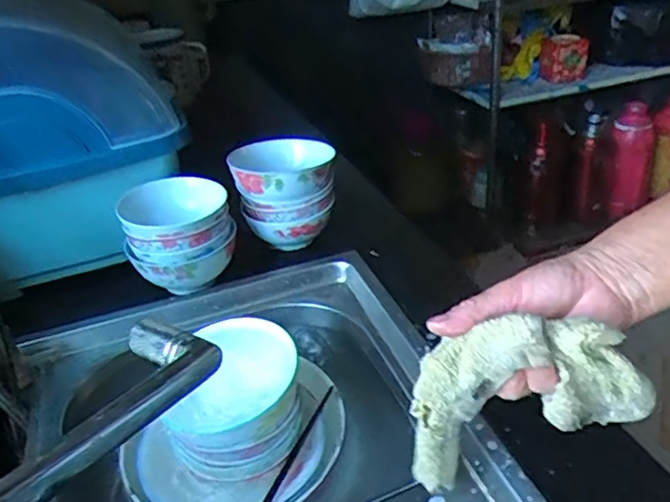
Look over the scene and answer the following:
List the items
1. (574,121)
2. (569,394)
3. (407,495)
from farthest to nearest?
(574,121) > (407,495) > (569,394)

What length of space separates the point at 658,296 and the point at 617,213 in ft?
6.835

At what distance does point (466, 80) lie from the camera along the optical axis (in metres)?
2.192

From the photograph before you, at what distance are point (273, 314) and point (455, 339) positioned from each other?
33.0 cm

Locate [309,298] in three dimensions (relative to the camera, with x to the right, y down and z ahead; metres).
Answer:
(-0.029, 0.054, 0.685)

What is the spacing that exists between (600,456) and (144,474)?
1.180 feet

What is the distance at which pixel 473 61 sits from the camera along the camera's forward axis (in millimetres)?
2184

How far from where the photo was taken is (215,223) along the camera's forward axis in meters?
0.642

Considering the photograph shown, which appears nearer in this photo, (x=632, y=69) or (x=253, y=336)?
(x=253, y=336)

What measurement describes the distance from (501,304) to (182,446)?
27.1cm

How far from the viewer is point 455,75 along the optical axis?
2200 mm

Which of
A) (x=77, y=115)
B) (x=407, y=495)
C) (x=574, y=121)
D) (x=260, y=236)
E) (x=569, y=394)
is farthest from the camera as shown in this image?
(x=574, y=121)

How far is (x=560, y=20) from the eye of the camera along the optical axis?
7.446 ft

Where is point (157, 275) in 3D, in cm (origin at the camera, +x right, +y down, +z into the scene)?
(-18.6, 2.6, 63.5)

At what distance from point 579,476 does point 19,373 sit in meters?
0.498

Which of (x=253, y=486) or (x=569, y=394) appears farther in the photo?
(x=253, y=486)

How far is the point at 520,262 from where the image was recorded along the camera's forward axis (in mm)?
2345

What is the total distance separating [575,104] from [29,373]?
2337 mm

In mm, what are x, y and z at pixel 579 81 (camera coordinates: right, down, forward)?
(857, -594, 2113)

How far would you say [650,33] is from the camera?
6.918 ft

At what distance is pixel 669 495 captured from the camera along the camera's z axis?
0.418 metres

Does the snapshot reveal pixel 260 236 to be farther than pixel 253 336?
Yes

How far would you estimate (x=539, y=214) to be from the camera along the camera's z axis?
7.875ft
